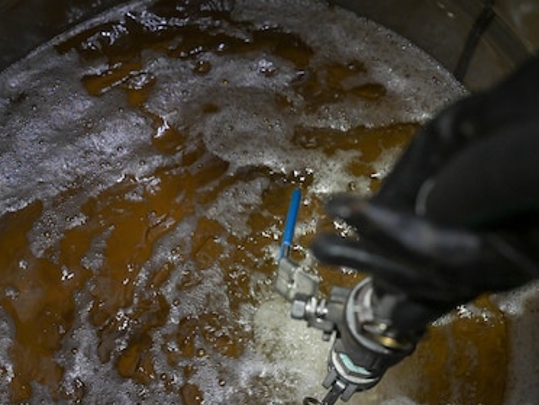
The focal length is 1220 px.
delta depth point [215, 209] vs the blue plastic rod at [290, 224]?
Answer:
Depth difference is 0.9 feet.
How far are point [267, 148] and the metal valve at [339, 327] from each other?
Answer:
1.6 feet or so.
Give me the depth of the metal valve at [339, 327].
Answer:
About 3.3 feet from the camera.
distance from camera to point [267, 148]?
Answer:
The camera is 4.8 feet from point [267, 148].
